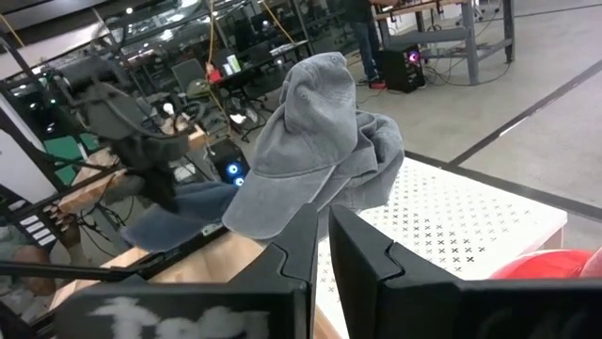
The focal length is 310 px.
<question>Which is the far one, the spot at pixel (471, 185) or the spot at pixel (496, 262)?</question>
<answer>the spot at pixel (471, 185)</answer>
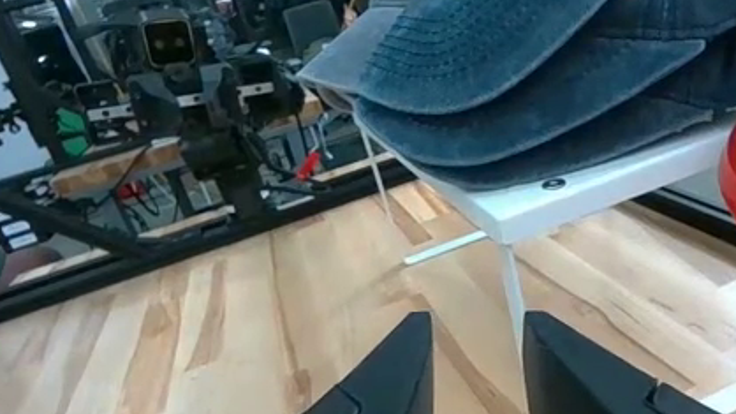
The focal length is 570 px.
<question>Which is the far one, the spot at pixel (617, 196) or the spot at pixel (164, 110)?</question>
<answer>the spot at pixel (164, 110)</answer>
